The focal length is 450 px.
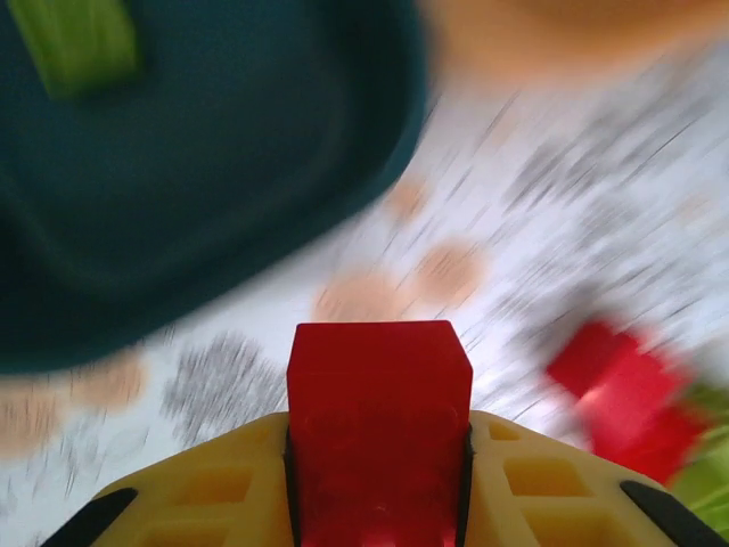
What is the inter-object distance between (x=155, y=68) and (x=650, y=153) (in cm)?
21.0

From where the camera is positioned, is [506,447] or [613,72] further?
[613,72]

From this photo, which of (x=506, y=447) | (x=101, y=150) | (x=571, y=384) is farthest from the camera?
(x=571, y=384)

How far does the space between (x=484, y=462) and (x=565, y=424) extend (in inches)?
6.50

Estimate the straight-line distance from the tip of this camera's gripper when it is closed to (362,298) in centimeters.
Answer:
9.7

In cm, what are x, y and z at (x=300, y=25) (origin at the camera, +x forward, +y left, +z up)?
(16.6, 2.6, 9.4)

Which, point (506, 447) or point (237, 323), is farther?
point (237, 323)

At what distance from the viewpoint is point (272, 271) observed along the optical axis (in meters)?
0.182

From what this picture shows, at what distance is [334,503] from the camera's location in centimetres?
7.6

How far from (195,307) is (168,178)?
7.4 cm

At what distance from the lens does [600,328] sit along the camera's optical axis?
19.1 centimetres

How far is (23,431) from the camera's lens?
176 mm

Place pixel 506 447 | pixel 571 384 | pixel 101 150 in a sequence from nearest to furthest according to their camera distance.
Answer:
pixel 506 447
pixel 101 150
pixel 571 384

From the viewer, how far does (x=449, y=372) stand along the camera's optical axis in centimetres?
7.2

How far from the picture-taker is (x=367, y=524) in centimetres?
7.7

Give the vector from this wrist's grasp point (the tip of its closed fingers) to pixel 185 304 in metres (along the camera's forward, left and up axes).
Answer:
(0.025, 0.051, 0.026)

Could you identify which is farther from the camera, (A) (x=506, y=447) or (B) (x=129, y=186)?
(B) (x=129, y=186)

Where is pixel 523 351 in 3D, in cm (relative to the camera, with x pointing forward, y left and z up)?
(20.1, -7.0, -3.5)

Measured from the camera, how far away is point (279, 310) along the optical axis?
0.604 feet

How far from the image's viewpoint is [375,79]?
0.481 ft

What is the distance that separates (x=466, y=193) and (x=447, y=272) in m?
0.035

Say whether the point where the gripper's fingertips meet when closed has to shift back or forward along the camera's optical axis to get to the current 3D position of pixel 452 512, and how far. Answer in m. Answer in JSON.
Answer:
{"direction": "back", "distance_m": 0.025}

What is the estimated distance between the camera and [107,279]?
0.549 ft

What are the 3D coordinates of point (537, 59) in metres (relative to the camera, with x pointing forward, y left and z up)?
(0.183, -0.070, 0.089)

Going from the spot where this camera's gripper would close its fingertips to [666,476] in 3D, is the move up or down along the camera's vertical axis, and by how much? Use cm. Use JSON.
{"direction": "down", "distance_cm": 5.5}

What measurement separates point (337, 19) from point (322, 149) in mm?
45

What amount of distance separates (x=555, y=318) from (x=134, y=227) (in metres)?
0.181
